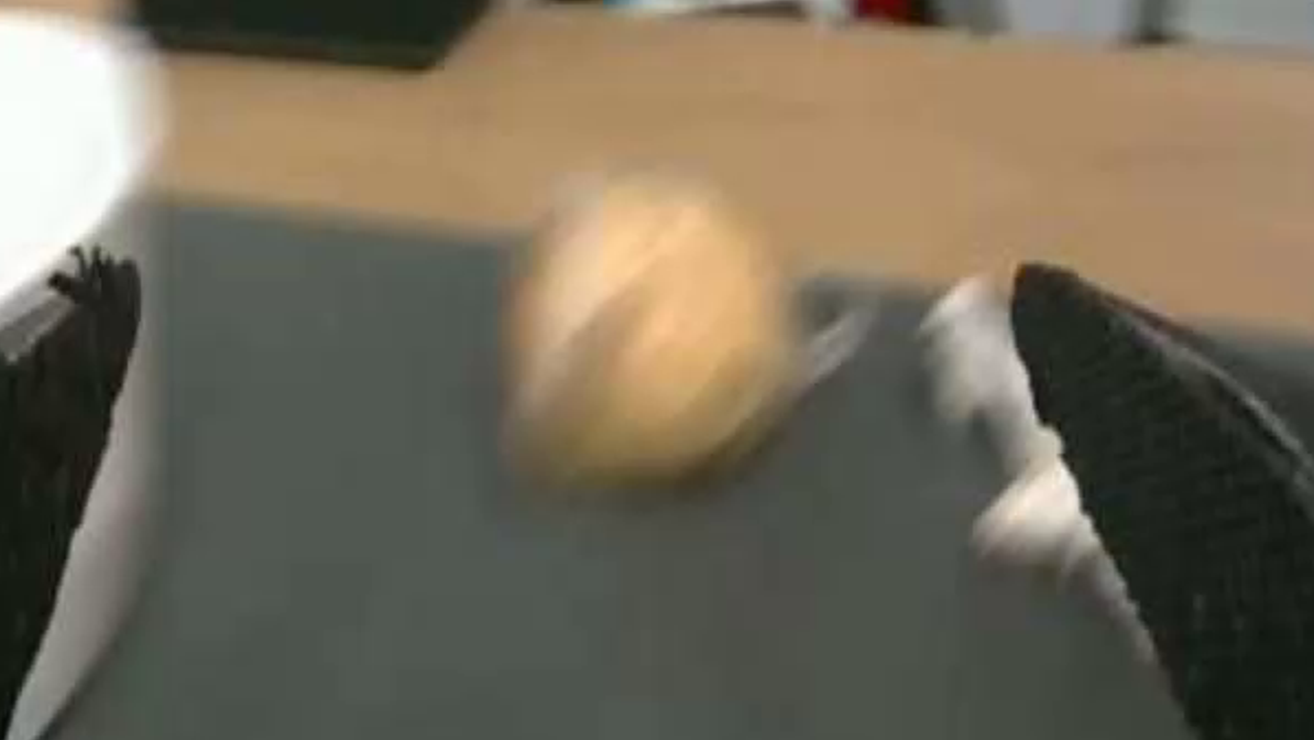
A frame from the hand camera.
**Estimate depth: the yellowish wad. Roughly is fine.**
about 290 millimeters

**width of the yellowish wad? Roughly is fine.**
about 85 millimeters

